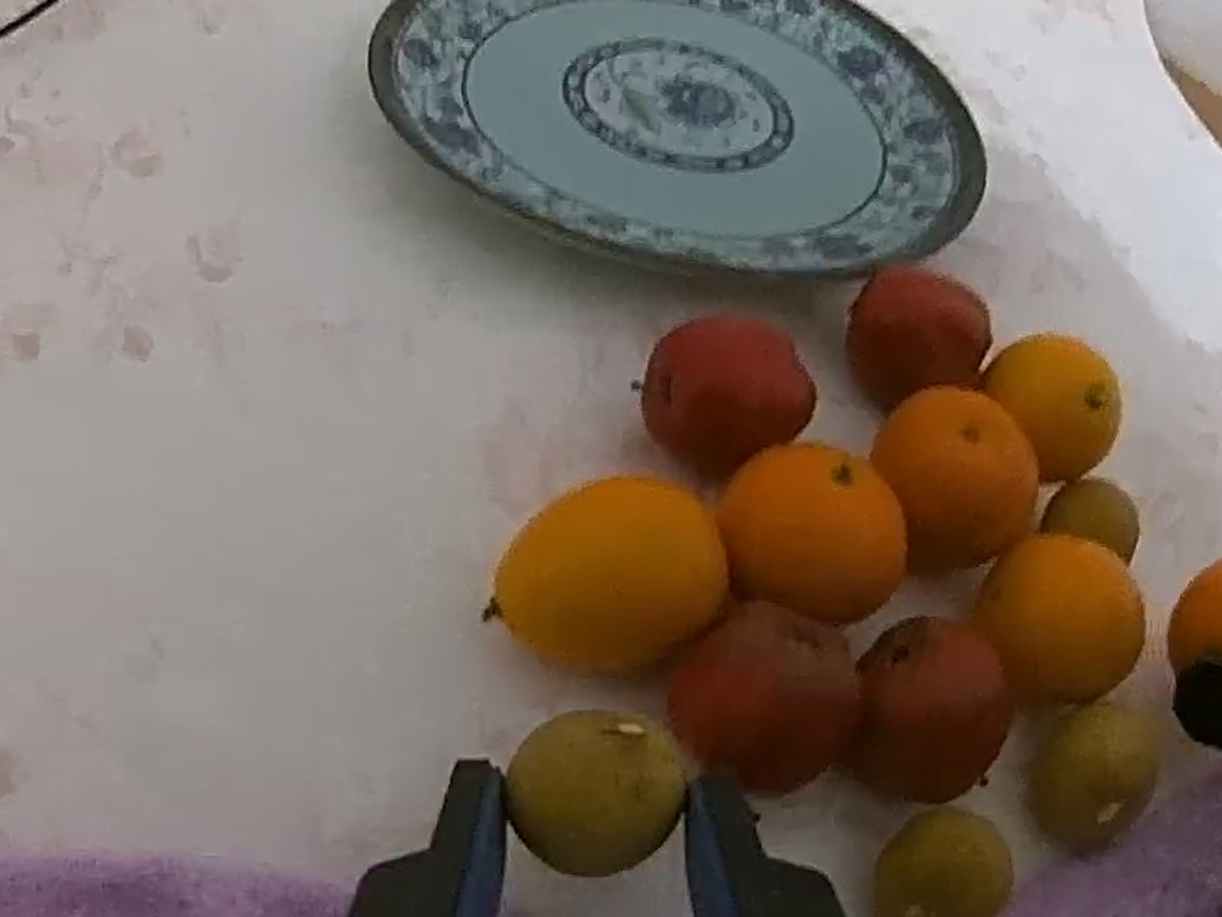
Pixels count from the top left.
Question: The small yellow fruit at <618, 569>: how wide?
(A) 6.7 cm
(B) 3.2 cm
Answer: (B)

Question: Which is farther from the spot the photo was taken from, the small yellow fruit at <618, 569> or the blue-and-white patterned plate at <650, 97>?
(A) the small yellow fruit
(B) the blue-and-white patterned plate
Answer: (B)

